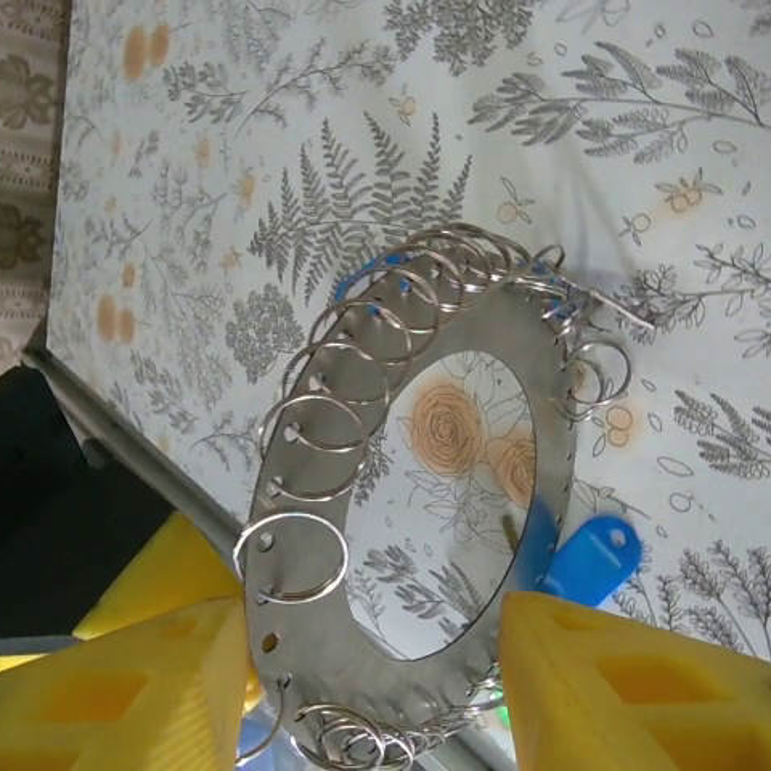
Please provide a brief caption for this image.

Metal key ring holder on botanical-print surface

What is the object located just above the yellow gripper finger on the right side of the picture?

It is a blue plastic tag with a small hole near its rounded end.

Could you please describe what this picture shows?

A flat, oval metal ring with holes along its edge, carrying many wire rings and some blue tags, appears near two yellow gripper fingers over a white surface printed with plants and orange flowers.

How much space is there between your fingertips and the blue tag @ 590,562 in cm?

about 14.3 centimeters

